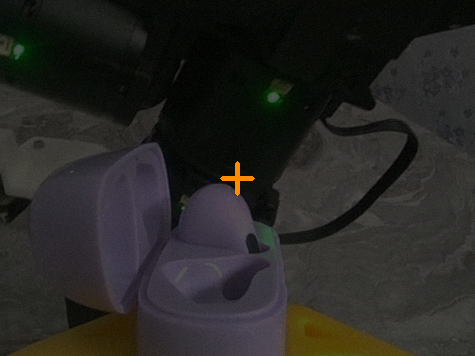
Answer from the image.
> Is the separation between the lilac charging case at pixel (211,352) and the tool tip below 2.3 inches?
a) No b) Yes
b
